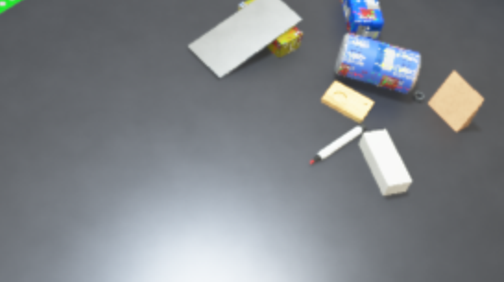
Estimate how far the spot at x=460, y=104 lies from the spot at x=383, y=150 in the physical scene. 16.7 cm.
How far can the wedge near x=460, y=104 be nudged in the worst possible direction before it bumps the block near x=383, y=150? 12.3 cm.
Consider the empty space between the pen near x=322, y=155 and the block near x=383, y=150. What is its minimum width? 1.1 cm.
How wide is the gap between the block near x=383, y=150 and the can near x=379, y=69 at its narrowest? 9.2 cm.
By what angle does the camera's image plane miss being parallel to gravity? 51°.
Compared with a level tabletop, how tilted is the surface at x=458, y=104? 66°.
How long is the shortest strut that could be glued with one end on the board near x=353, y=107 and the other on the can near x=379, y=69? 1.2 cm.
